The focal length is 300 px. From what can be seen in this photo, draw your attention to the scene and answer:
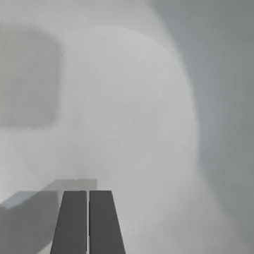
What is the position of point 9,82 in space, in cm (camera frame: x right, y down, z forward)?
(-4.5, -1.7, 11.0)

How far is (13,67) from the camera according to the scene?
0.355 feet

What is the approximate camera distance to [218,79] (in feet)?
0.41

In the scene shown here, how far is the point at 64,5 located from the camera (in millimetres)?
104

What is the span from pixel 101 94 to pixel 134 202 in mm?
54

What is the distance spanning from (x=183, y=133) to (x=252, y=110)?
0.091ft

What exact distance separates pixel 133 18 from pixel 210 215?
9.0cm

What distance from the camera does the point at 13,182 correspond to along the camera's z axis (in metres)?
0.12

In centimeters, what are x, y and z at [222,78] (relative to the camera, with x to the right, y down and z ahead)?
(3.8, -1.9, 12.4)

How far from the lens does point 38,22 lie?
10.5cm

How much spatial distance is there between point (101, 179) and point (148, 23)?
0.07 meters

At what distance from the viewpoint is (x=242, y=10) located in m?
0.11

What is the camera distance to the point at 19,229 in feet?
0.41

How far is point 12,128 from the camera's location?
116 mm

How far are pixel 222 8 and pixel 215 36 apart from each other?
0.41 inches

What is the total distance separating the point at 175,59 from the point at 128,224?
0.253ft

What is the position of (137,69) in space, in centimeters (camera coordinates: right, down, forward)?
(0.4, -2.3, 11.8)

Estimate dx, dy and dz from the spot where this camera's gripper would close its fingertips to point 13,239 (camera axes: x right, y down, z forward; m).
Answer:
(-0.033, 0.014, 0.005)

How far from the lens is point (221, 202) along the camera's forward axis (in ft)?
0.45
